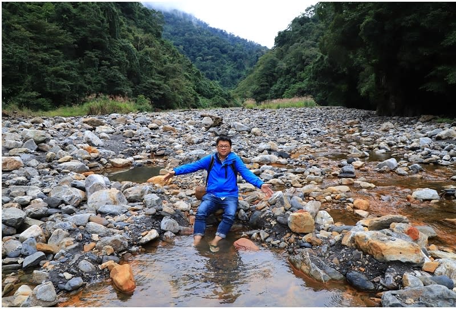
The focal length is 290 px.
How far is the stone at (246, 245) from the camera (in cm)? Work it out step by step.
Edges: (233, 243), (259, 249)
Real size: about 31.9 cm
Apparent size = sqrt((259 - 233)^2 + (249 - 243)^2) = 27 px
Distance = focal length * real size / apparent size = 290 * 31.9 / 27 = 342.6 cm
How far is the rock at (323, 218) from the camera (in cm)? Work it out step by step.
Edges: (314, 219), (333, 219)
Real size: about 25.1 cm
Apparent size = 333 - 314 = 19 px
Distance = focal length * real size / apparent size = 290 * 25.1 / 19 = 383.1 cm
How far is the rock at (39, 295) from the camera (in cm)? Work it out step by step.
Edges: (20, 306), (56, 294)
Real size: about 31.5 cm
Apparent size = sqrt((56 - 20)^2 + (306 - 294)^2) = 38 px
Distance = focal length * real size / apparent size = 290 * 31.5 / 38 = 240.4 cm
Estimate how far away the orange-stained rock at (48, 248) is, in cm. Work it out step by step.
Edges: (36, 246), (57, 251)
Real size: about 23.2 cm
Apparent size = sqrt((57 - 36)^2 + (251 - 246)^2) = 22 px
Distance = focal length * real size / apparent size = 290 * 23.2 / 22 = 305.8 cm
